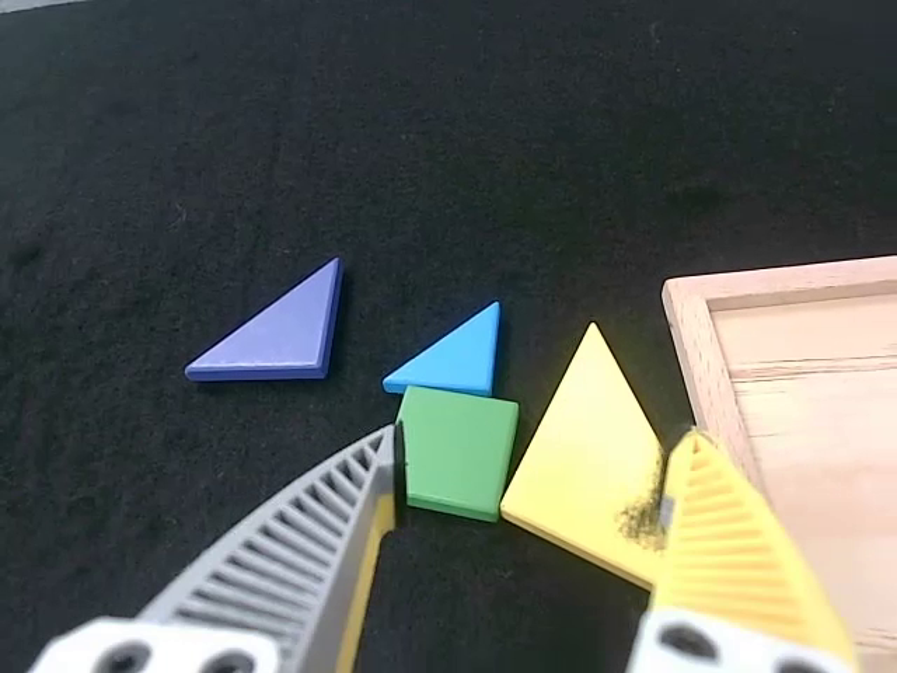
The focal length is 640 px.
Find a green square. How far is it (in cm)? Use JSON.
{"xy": [459, 435], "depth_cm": 18.1}
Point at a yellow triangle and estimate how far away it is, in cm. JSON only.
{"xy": [586, 473], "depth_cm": 17.0}
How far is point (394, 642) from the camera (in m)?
0.164
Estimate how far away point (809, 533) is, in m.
0.164
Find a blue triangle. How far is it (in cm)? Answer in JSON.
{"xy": [459, 363], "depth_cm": 19.7}
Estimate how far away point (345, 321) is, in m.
0.218
